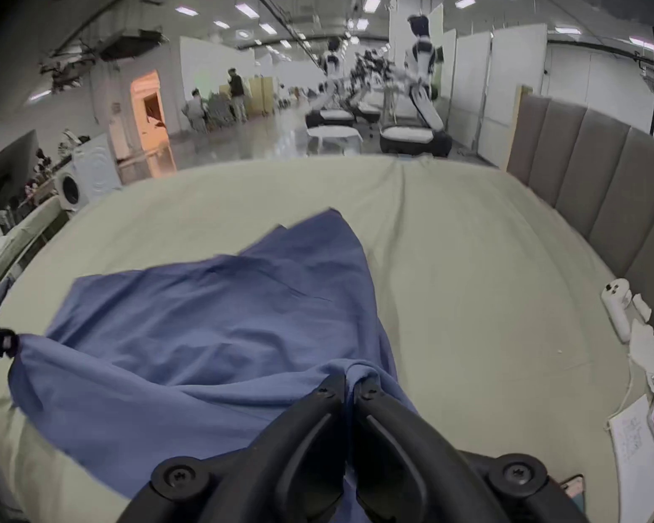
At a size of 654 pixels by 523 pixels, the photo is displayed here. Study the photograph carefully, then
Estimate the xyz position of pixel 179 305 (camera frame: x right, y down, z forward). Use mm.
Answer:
(-175, 48, 246)

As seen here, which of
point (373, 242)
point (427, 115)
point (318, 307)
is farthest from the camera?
point (427, 115)

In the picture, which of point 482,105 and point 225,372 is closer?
point 225,372

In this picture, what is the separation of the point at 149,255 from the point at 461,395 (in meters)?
0.531

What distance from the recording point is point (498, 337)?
21.9cm

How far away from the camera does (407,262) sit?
32.9 cm

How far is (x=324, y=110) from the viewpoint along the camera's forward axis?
3.250 metres

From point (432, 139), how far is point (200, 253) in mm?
2261

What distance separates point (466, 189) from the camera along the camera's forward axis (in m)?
0.559

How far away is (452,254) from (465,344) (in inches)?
6.50

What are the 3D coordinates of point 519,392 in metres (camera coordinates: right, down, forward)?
(0.194, 0.131, 0.164)

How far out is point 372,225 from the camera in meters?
0.413

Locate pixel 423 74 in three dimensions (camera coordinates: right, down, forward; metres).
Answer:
(0.790, -1.661, 1.568)

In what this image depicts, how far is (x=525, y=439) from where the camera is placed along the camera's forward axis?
12.5 centimetres

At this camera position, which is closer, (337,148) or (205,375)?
(205,375)

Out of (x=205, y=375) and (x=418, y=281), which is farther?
(x=418, y=281)

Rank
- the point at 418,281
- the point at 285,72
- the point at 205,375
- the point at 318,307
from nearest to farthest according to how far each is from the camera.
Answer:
1. the point at 205,375
2. the point at 318,307
3. the point at 418,281
4. the point at 285,72

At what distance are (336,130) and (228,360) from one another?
1424mm

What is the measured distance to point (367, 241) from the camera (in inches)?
14.77

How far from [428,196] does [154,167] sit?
4770mm

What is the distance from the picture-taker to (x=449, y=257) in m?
0.336

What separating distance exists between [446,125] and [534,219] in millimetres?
3905

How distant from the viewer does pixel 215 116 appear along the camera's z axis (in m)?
5.188
